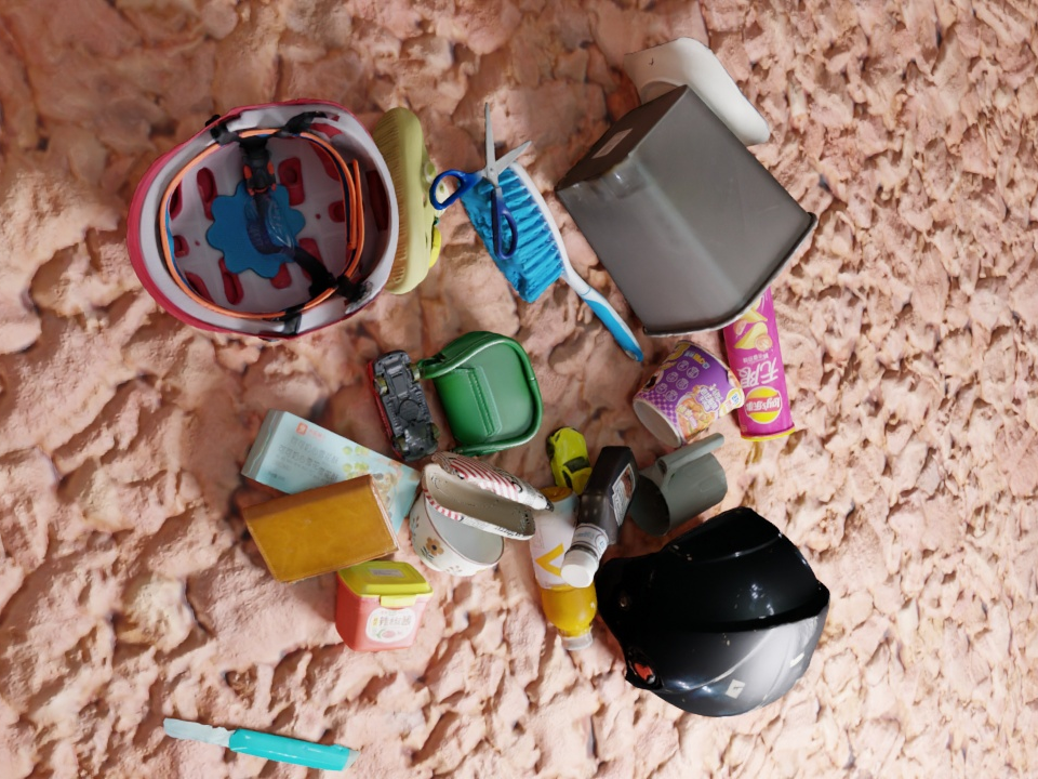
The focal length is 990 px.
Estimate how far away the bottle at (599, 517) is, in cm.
112.3
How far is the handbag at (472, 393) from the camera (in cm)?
109.0
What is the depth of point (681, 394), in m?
1.167
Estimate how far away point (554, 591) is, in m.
1.125
